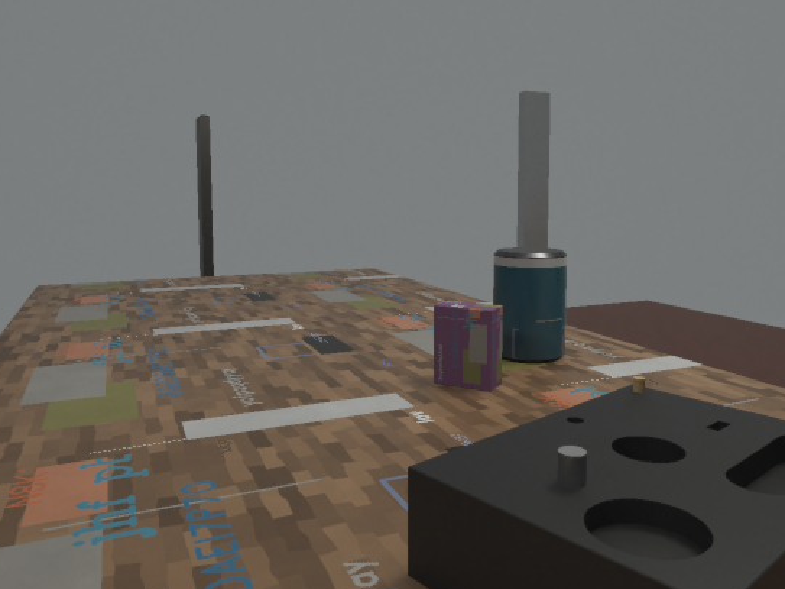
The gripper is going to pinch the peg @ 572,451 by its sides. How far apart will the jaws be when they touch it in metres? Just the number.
0.012
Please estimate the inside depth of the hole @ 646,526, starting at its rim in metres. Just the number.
0.010
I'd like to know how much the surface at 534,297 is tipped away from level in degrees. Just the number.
90
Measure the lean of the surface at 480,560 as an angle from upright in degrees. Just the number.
0
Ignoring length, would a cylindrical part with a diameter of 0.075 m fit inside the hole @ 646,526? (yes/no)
no
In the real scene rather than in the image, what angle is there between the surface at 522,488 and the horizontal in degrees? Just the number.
0
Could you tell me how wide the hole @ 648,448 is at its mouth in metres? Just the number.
0.033
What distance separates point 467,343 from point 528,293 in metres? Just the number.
0.109
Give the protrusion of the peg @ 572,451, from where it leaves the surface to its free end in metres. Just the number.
0.013
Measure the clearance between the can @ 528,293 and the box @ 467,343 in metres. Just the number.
0.075
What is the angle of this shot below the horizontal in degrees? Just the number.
9
